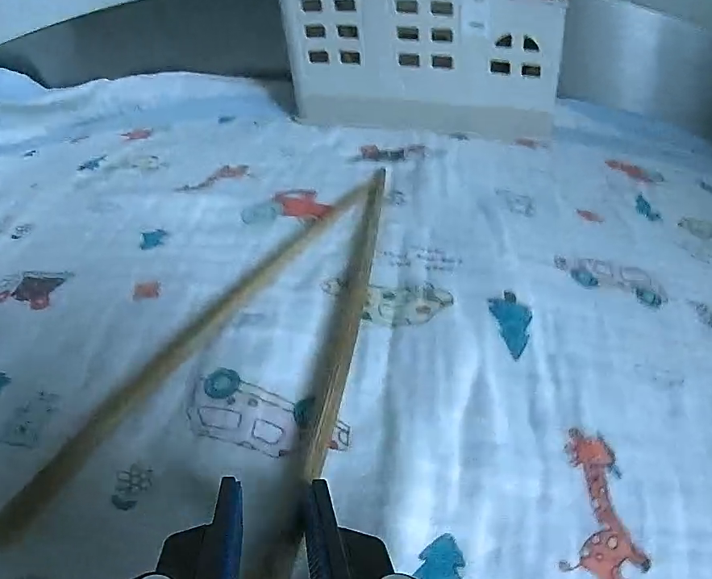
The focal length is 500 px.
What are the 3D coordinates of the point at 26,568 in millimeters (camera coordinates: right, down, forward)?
(-94, 79, 103)

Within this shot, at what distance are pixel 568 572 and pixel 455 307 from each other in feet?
0.34

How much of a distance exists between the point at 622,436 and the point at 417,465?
0.234ft

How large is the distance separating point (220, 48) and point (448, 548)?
0.43 metres

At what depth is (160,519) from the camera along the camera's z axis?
0.395ft

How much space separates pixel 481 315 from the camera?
184mm

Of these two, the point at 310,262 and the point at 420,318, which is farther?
the point at 310,262

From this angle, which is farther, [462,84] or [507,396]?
[462,84]

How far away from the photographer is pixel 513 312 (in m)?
0.19

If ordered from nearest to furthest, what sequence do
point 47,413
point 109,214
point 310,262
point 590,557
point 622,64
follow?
point 590,557, point 47,413, point 310,262, point 109,214, point 622,64

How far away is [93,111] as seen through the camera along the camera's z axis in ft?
1.34

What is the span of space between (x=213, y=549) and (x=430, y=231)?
17.8cm

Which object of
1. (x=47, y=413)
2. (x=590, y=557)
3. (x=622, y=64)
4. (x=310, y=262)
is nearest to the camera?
(x=590, y=557)

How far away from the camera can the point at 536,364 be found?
16.5cm

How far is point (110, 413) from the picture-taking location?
15.0 centimetres

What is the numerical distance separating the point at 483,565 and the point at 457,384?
61 mm

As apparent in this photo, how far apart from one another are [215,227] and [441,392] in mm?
143

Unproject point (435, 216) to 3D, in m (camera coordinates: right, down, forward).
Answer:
(0.039, -0.036, 0.240)

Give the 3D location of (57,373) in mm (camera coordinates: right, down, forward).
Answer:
(-114, 30, 164)

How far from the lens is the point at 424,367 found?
0.16 meters

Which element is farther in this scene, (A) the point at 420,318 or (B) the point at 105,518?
(A) the point at 420,318

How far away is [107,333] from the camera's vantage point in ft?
0.59

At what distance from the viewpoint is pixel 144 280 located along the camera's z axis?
0.683ft
